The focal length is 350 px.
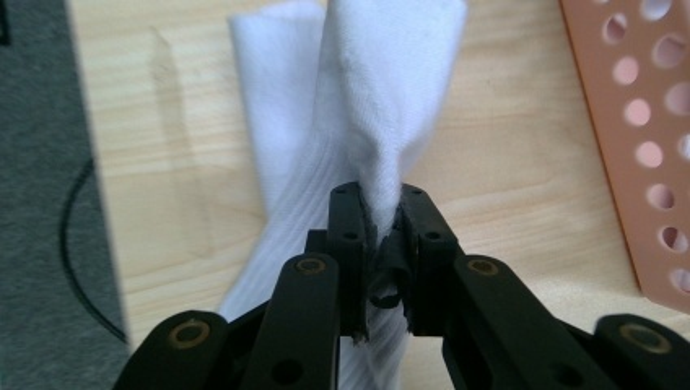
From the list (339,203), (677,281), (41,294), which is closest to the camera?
(339,203)

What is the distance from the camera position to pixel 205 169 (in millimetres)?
135

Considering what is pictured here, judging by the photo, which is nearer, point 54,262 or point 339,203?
point 339,203

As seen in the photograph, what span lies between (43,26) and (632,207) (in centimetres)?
104.2

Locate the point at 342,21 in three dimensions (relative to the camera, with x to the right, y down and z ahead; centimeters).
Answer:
(0.0, -4.8, 9.8)

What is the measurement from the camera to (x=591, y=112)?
14.0cm

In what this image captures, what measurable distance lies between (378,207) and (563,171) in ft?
0.313

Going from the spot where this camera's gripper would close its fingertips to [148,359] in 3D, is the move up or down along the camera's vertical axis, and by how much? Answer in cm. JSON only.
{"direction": "down", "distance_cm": 1.8}

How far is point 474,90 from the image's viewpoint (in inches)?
5.60

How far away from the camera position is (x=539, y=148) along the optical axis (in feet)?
0.469

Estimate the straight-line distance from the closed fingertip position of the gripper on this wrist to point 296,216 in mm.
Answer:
26

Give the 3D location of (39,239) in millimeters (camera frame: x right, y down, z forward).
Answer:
(-641, 96, 737)

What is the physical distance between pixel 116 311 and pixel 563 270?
0.858 m

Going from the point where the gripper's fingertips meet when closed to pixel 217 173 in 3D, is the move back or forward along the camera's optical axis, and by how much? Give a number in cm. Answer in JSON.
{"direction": "forward", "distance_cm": 2.3}

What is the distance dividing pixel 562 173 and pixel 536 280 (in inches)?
1.78

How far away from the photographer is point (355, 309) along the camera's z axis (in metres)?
0.080

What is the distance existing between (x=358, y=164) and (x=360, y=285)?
0.116ft

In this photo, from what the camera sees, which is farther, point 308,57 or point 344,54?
point 308,57

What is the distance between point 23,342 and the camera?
731mm

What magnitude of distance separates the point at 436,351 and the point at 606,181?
9.9 centimetres

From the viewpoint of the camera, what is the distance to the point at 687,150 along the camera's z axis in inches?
4.23

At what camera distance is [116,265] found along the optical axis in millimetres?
132

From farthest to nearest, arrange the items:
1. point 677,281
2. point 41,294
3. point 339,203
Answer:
point 41,294
point 677,281
point 339,203

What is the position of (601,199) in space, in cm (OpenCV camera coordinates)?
(10.6, 0.2, 14.4)

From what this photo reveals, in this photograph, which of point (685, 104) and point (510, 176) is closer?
point (685, 104)

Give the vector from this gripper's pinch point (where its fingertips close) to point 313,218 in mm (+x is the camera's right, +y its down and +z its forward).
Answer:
(-20, 1, 3)

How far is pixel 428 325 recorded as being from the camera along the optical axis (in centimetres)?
8.0
